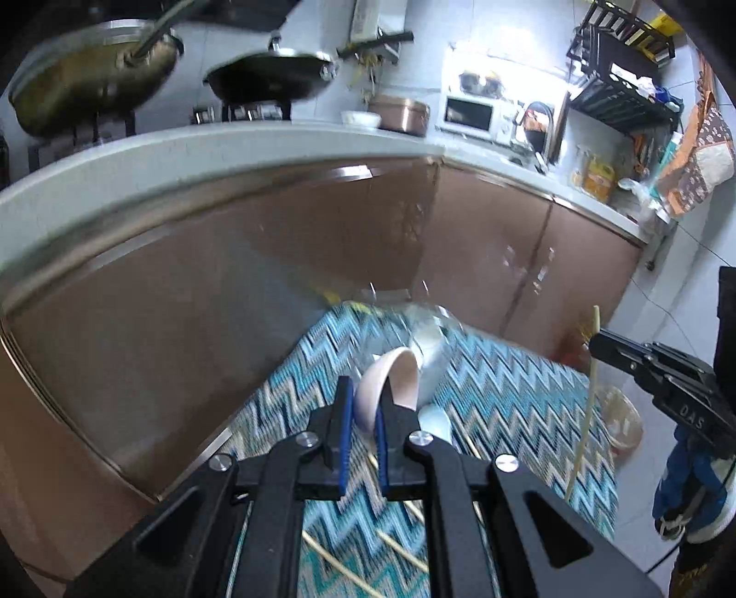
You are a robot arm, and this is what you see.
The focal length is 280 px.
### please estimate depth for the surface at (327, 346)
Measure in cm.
47.2 centimeters

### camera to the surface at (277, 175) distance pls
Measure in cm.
28.2 centimeters

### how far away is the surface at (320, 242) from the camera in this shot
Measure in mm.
424 millimeters

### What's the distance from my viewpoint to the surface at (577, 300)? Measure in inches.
35.3 inches

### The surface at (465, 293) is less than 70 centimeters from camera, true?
Nope

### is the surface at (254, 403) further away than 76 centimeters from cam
Nope

